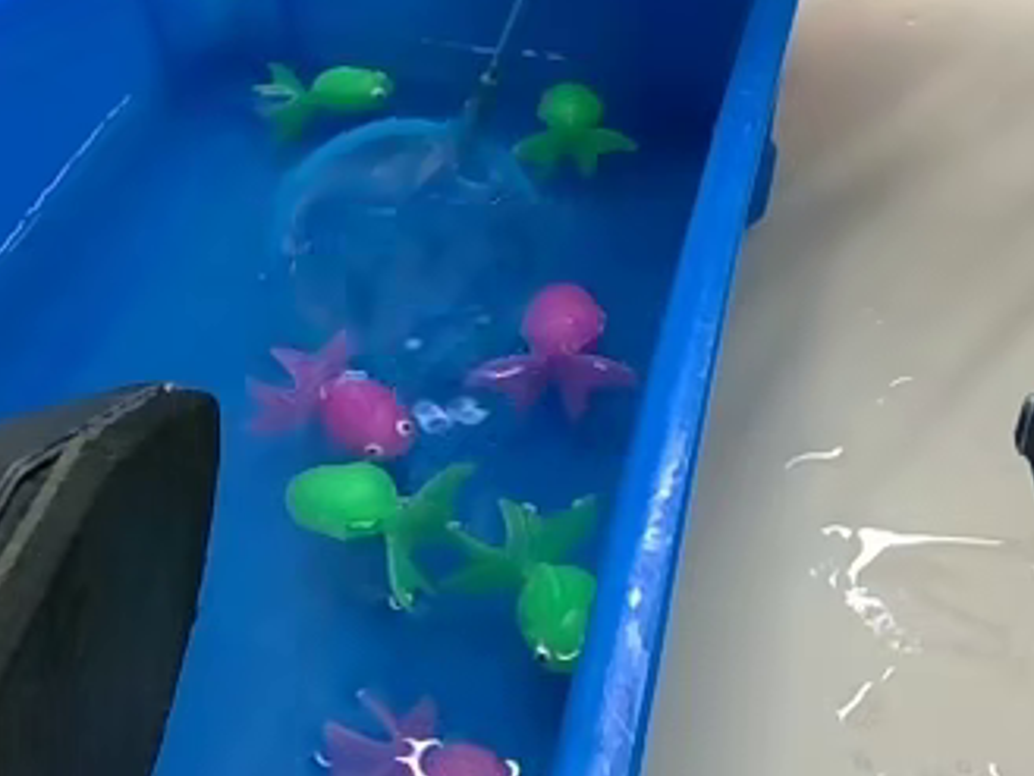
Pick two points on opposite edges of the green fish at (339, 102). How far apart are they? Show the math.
True span ≈ 3.6 cm
Opposite edges: (265, 102), (388, 102)
Apparent span = 388 − 265 = 123 px
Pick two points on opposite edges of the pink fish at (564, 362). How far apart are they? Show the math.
True span ≈ 2.7 cm
Opposite edges: (532, 403), (603, 315)
Apparent span = √((603 − 532)² + (403 − 315)²) = 113 px
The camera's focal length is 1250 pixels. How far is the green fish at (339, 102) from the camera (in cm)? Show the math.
Distance from the camera = focal length × true span / apparent span = 1250 × 3.6 / 123 = 36.6 cm
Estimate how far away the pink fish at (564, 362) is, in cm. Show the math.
Distance from the camera = focal length × true span / apparent span = 1250 × 2.7 / 113 = 29.9 cm
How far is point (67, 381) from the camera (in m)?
0.285
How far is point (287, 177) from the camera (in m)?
0.335
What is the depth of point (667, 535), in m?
0.184
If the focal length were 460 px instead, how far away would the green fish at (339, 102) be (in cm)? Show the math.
Distance from the camera = focal length × true span / apparent span = 460 × 3.6 / 123 = 13.5 cm
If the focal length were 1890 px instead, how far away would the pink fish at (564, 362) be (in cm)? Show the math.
Distance from the camera = focal length × true span / apparent span = 1890 × 2.7 / 113 = 45.2 cm
